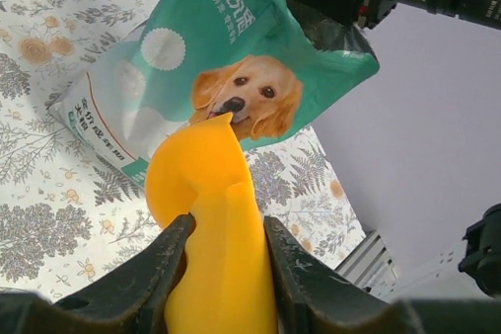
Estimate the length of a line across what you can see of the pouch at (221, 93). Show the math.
True size ≈ 16.7 cm
Opposite edges: (153, 13), (264, 144)
Size in pixels = √((264 - 153)² + (144 - 13)²) = 172 px
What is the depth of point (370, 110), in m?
0.863
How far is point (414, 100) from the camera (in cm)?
80.3
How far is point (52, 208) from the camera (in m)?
0.519
